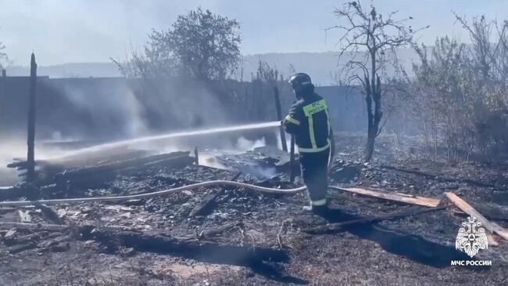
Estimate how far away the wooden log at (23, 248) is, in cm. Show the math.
Opposite edges: (8, 251), (36, 242)
Real span ≈ 37.3 cm
Span in pixels = √((36 − 8)² + (251 − 242)²) = 29 px
Focal length ≈ 560 px
Distance from the camera = focal length × real span ÷ span in pixels = 560 × 37.3 ÷ 29 = 720.3 cm
